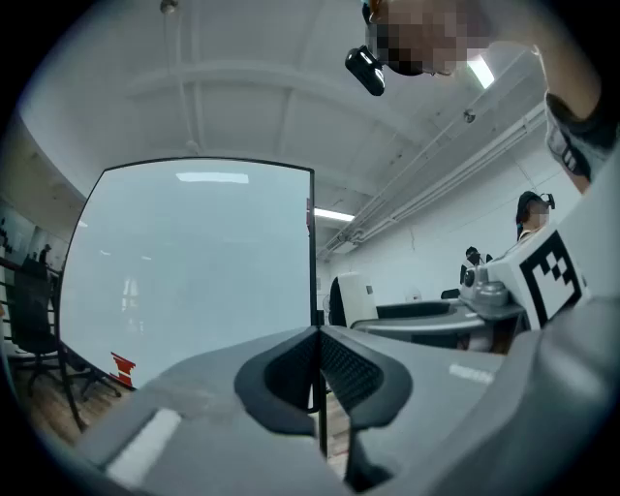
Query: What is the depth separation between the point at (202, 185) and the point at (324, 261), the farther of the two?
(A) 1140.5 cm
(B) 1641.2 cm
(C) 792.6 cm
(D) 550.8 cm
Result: D
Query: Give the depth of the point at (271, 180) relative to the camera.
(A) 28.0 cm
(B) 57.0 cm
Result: B
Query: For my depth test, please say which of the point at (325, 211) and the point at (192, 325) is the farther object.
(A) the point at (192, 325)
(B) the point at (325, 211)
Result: B
